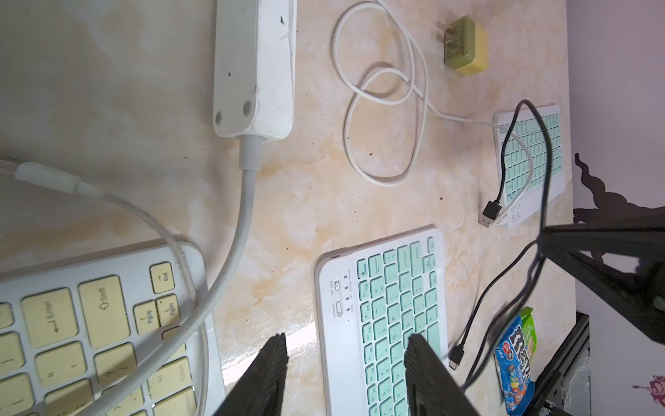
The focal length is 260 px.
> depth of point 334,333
0.201 m
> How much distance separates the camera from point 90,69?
0.124 m
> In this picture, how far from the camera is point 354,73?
0.209 m
